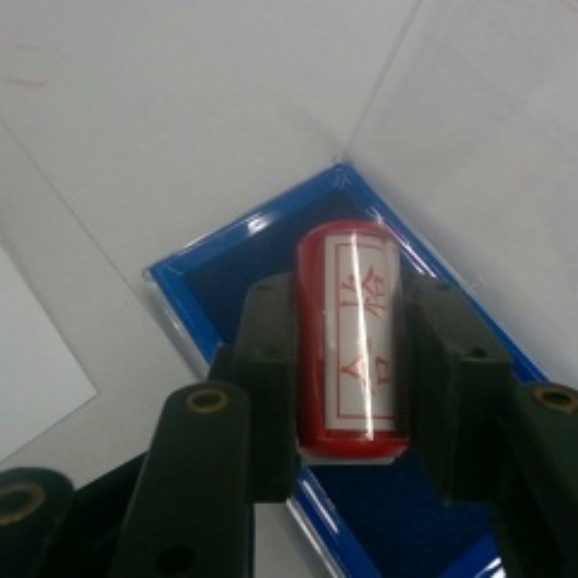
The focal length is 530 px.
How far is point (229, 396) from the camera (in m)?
0.071
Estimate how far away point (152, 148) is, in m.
0.220
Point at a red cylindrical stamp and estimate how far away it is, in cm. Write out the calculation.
Location: (348, 251)
Endpoints: (349, 222), (353, 458)
Size in pixels = sqrt((353 - 349)**2 + (458 - 222)**2) = 236 px
Actual size ~ 4.1 cm
Distance = focal length * actual size / size in pixels = 530 * 4.1 / 236 = 9.2 cm
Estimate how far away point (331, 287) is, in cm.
9.3
